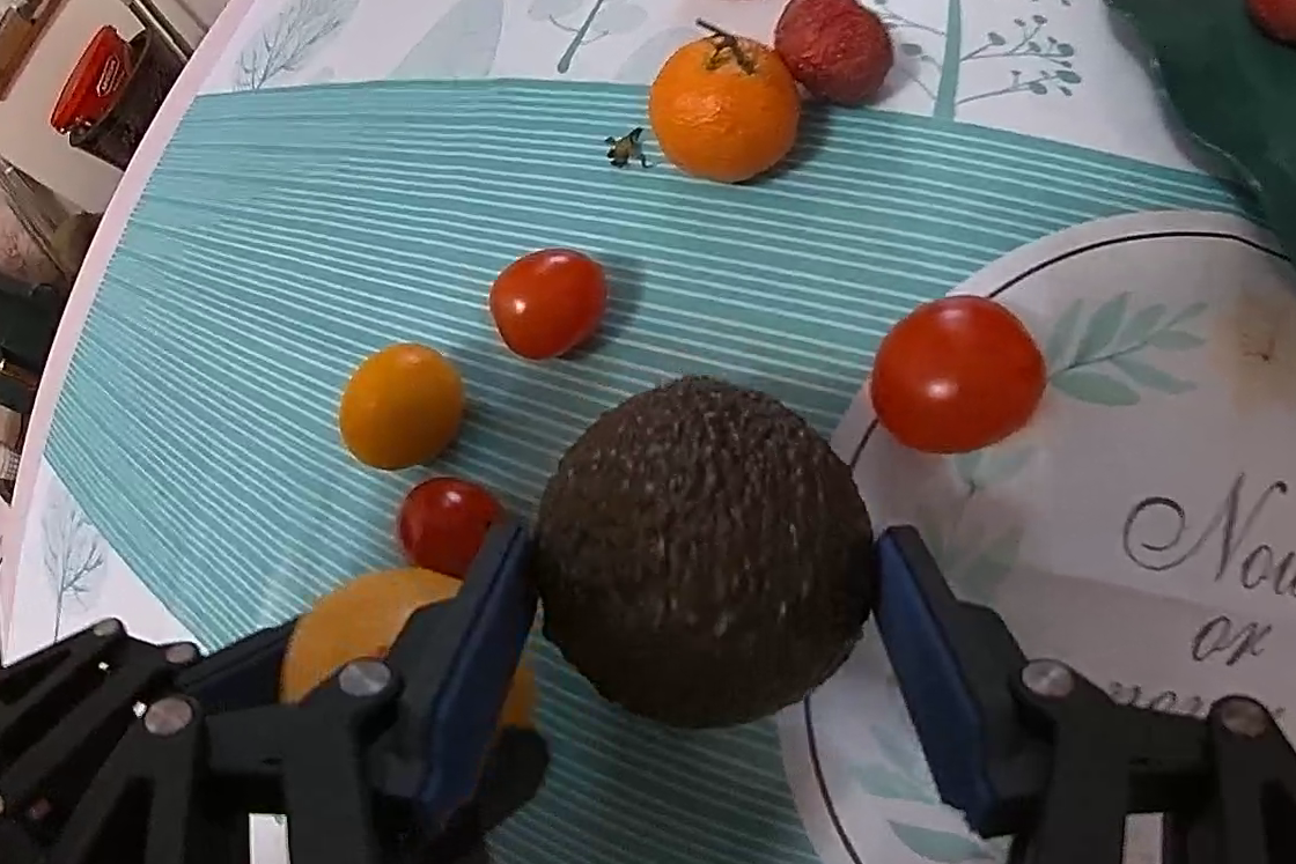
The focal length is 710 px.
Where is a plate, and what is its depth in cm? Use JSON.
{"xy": [1237, 495], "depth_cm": 12.8}
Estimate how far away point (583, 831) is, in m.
0.14
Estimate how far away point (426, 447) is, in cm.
17.3
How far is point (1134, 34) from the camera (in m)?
0.17
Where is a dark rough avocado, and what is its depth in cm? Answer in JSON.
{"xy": [704, 541], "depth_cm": 10.3}
